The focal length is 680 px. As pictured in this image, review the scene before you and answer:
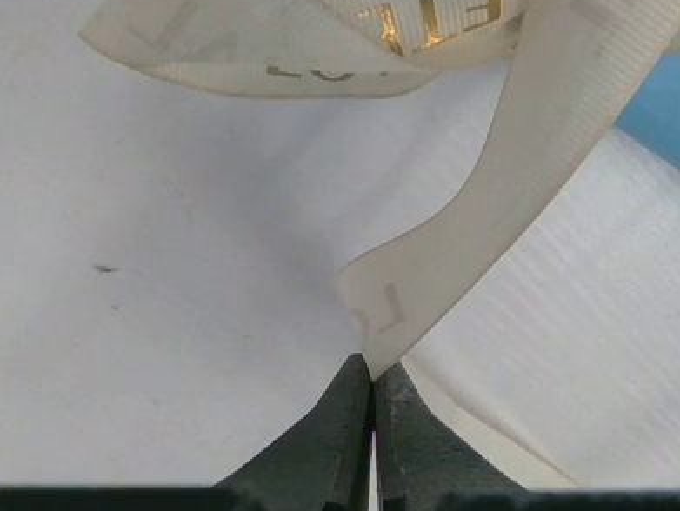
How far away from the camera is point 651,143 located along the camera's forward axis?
134mm

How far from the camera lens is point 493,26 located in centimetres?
11.4

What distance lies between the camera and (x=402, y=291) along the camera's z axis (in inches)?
5.01

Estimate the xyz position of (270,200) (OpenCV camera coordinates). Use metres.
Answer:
(-0.020, -0.015, 0.203)

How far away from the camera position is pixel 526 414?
21.6 centimetres

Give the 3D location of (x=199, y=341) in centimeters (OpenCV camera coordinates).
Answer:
(-4.4, 2.8, 22.4)

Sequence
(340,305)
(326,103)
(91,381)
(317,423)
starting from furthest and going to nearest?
(91,381) > (340,305) > (326,103) > (317,423)

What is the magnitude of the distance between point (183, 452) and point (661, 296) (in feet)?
0.534

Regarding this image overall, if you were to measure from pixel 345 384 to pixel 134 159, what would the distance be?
112mm

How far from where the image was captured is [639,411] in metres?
0.209

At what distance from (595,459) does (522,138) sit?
0.145m

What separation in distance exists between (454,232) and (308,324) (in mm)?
103

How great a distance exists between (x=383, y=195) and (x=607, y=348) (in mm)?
80

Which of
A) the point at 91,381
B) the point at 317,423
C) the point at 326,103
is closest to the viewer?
the point at 317,423

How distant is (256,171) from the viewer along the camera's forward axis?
20.0cm

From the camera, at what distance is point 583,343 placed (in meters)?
0.204

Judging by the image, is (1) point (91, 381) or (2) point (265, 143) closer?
(2) point (265, 143)

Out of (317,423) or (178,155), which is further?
(178,155)

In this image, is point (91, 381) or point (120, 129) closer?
point (120, 129)

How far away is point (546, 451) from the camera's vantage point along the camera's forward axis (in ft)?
0.722

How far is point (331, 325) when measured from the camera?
8.46 inches

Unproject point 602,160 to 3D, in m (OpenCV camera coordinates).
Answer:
(0.069, -0.025, 0.184)
